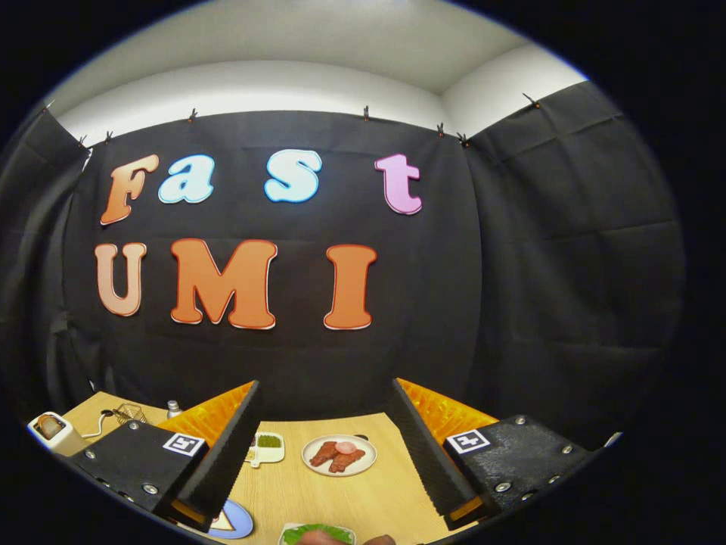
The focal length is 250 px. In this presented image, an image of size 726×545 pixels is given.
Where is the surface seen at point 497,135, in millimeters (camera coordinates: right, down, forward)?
(554, -611, 722)

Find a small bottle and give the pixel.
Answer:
(174, 409)

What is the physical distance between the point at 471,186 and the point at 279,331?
94.6cm

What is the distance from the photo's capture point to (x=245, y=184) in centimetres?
67.1

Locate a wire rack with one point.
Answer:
(128, 412)

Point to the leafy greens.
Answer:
(313,531)

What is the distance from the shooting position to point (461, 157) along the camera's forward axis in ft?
2.968

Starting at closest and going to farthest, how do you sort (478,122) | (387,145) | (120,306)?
1. (120,306)
2. (387,145)
3. (478,122)

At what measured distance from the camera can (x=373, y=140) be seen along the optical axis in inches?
31.61

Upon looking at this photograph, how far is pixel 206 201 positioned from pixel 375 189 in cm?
54.6

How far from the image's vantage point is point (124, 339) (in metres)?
0.532

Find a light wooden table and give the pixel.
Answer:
[358,496]

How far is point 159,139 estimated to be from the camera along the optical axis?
1.931ft

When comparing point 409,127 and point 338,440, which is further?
point 409,127

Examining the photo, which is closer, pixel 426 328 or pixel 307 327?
pixel 307 327

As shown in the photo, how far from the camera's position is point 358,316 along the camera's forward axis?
740 millimetres

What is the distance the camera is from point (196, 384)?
1.969 ft

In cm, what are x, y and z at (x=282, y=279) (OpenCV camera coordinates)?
(-23.0, 2.3, 68.4)

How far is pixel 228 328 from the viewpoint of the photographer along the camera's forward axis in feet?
2.089

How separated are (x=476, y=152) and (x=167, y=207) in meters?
1.208

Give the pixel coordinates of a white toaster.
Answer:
[53,432]

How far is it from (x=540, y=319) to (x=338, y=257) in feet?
2.287

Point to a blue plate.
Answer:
[238,523]
